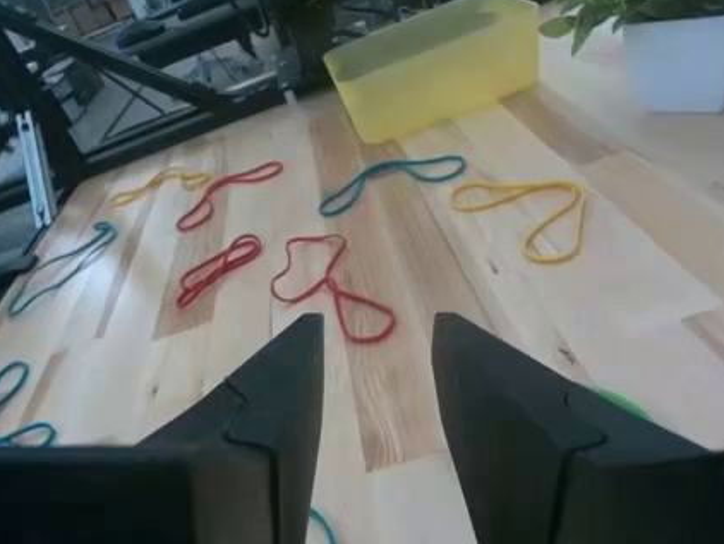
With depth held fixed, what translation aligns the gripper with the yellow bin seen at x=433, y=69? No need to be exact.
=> right by 8 centimeters, then up by 2 centimeters
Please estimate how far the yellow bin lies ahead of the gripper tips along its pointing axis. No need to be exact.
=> ~40 centimeters
